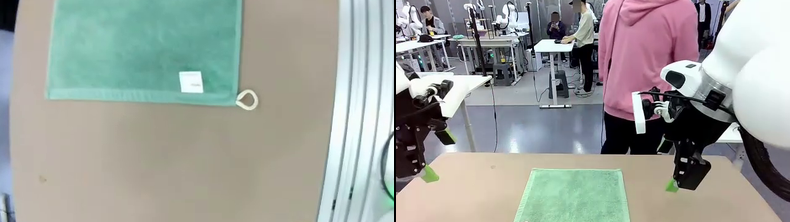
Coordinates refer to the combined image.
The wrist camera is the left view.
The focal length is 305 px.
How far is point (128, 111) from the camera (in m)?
0.470
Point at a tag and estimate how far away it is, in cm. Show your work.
Position in the image: (192, 82)
Edge pixels: (191, 71), (191, 92)
Size in pixels = 92 - 71 = 21 px
True size ≈ 3.1 cm
Distance from the camera = focal length * true size / size in pixels = 305 * 3.1 / 21 = 45.0 cm
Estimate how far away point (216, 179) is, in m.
0.453
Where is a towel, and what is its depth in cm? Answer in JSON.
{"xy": [148, 15], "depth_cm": 43.4}
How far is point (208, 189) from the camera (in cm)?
45.9
